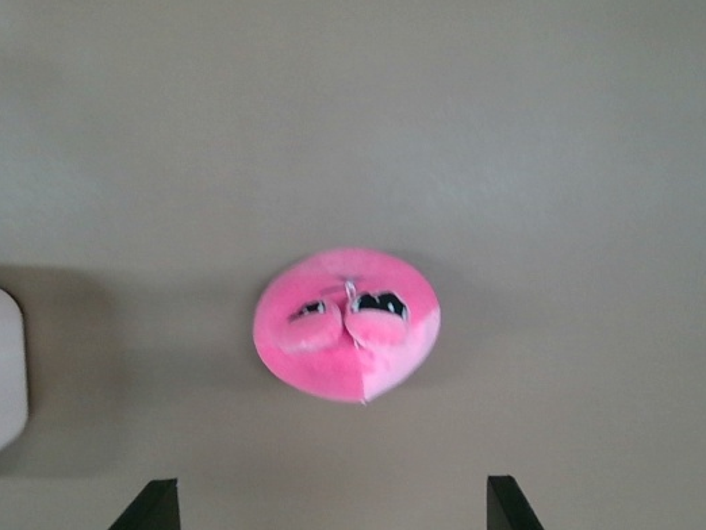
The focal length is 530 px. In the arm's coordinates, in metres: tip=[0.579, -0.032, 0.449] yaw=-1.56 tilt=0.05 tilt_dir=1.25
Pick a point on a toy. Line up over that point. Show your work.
Toy: at (348, 319)
Where the gripper would land: (367, 334)
Error right in the picture ≈ -0.017 m
Error up in the picture ≈ 0.011 m
Picture right, in the arm's axes = (cos(yaw), sin(yaw)) = (cos(-1.56), sin(-1.56)) = (0.011, -1.000)
Picture up, in the arm's axes = (-sin(yaw), cos(yaw)) = (1.000, 0.011)
Move = error right × picture right + error up × picture up = -0.017 × (0.011, -1.000) + 0.011 × (1.000, 0.011) = (0.011, 0.017) m
Target = tip + move = (0.579, -0.032) + (0.011, 0.017) = (0.590, -0.015) m
Length of the move = √(0.011² + 0.017²) = 0.02025 m
Lined up already (within 0.02 m)? 0.02025 ≥ 0.02, so no
